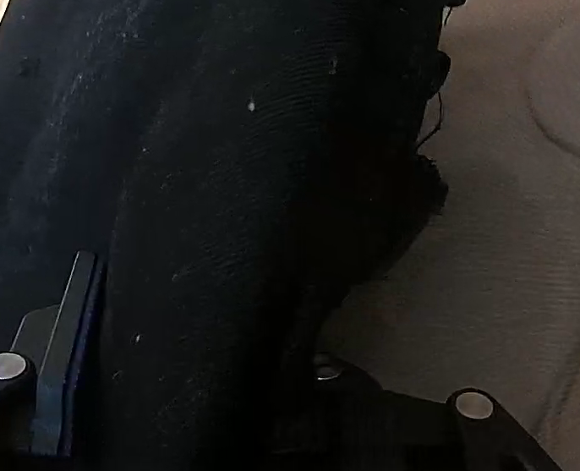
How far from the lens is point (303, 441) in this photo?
0.072m

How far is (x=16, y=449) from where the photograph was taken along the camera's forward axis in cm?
6.2

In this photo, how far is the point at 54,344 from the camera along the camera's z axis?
0.079m

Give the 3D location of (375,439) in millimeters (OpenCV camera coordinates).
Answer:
(13, 28, 69)

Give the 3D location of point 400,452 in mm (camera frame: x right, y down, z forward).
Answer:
(16, 30, 68)

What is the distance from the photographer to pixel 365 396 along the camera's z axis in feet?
0.255

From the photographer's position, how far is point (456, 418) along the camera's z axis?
2.93 inches

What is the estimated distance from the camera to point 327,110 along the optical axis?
72mm

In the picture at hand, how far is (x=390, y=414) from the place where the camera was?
7.5 cm

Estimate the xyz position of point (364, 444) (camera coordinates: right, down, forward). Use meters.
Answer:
(0.011, 0.028, 0.069)

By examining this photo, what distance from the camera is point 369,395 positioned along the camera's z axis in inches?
3.06

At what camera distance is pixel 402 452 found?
0.224 ft
